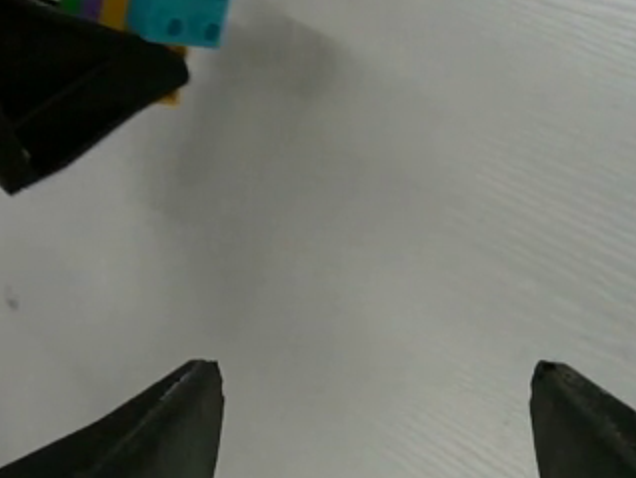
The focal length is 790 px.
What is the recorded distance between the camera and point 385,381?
1.046 ft

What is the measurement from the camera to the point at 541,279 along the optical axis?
0.910 ft

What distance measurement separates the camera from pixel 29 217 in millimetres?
493

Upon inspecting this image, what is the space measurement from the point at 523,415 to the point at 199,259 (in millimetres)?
183

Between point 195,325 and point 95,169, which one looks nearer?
point 195,325

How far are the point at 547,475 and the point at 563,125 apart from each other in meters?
0.170

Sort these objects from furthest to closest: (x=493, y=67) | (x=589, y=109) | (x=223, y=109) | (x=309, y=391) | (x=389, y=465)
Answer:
(x=223, y=109) → (x=309, y=391) → (x=389, y=465) → (x=493, y=67) → (x=589, y=109)

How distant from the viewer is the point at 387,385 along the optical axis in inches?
12.52

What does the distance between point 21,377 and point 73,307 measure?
0.071m

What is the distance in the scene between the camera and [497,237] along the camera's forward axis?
0.950ft

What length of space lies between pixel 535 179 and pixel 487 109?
1.33 inches

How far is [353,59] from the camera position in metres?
0.336

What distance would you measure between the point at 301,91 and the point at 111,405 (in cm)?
20.5

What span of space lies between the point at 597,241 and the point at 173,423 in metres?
0.188

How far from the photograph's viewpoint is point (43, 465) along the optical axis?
0.096m

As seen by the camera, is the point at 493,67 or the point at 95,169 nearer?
the point at 493,67

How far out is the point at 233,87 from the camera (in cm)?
38.2

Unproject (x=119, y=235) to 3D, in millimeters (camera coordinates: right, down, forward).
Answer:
(-107, -2, 435)

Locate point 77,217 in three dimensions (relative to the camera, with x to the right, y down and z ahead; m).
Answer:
(-0.137, -0.012, 0.460)

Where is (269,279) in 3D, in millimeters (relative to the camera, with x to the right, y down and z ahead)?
(-22, 18, 363)

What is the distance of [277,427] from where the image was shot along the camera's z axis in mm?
356

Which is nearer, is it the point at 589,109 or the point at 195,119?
the point at 589,109

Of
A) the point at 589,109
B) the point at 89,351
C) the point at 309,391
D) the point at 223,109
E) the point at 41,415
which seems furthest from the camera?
the point at 41,415
